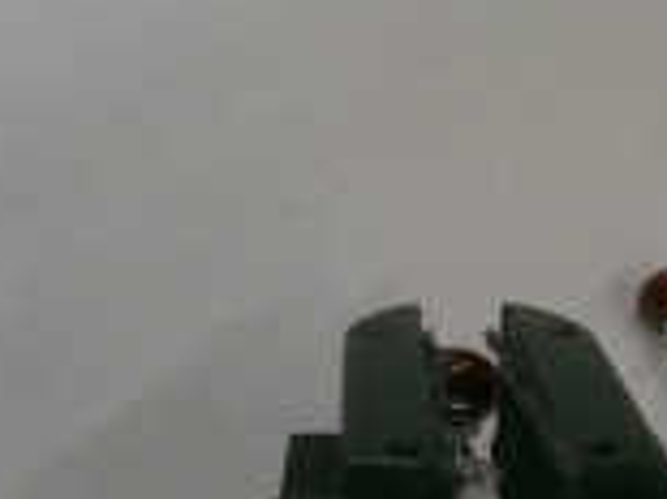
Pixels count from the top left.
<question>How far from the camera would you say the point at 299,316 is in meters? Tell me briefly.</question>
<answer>Estimated at 0.141 metres.</answer>
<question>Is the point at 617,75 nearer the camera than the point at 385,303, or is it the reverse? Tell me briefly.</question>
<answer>It's the point at 385,303.</answer>
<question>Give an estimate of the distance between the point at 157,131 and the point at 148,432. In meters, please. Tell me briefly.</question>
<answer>I get 0.054 metres.</answer>
